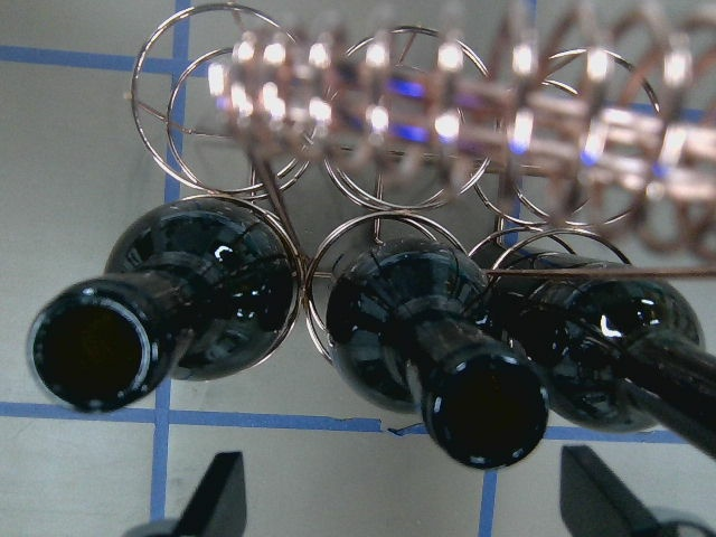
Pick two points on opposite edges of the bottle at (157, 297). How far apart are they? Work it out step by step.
Actual size ≈ 6.2 cm
Endpoints: (134, 223), (182, 378)
Size in pixels = sqrt((182 - 134)^2 + (378 - 223)^2) = 162 px
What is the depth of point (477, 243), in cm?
36.5
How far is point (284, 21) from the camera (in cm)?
34.9
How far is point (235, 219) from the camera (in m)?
0.206
